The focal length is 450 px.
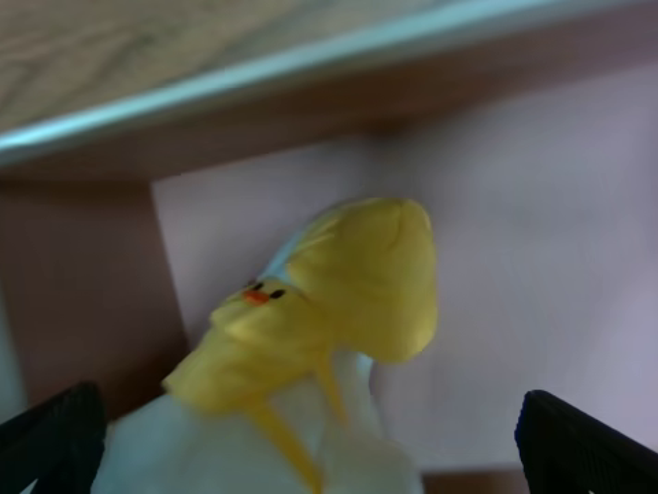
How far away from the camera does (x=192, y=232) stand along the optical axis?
16.9 centimetres

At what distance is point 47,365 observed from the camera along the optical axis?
4.19 inches

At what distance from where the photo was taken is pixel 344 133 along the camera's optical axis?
0.510 ft

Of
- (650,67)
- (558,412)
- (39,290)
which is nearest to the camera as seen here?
(558,412)

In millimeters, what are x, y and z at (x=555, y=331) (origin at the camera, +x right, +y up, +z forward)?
(78, -29, 154)

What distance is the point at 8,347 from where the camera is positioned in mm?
97

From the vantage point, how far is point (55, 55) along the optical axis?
171 mm

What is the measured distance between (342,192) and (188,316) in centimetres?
7.7

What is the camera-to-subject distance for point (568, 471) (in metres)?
0.079

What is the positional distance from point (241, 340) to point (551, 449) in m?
0.070

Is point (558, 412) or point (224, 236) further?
point (224, 236)

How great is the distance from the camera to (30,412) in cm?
7.4

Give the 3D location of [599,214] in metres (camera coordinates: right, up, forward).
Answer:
(0.089, 0.011, 0.148)

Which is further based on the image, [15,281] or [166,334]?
[166,334]

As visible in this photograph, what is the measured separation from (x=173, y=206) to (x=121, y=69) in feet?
0.185

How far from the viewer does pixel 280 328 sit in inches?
4.42

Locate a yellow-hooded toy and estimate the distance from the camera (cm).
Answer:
[354, 302], 11.7 cm
